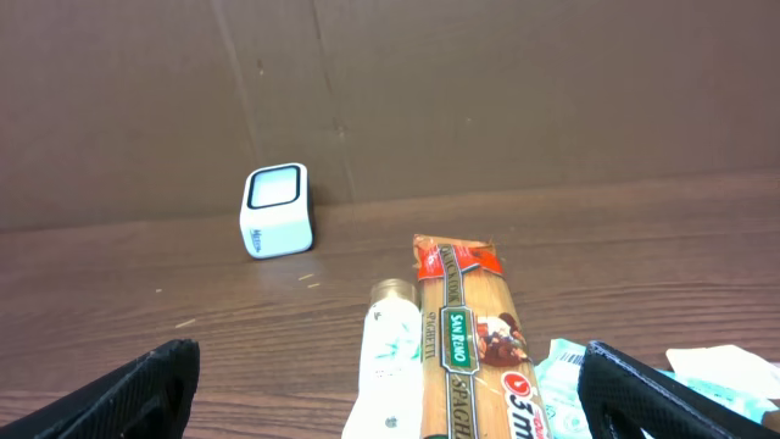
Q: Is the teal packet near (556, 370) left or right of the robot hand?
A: For the teal packet near (556, 370), it's right.
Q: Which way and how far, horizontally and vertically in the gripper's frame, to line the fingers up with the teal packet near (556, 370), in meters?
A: You'd move 0.121 m to the right and 0.145 m down.
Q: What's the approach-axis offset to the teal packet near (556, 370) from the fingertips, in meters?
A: Around 0.140 m to go.
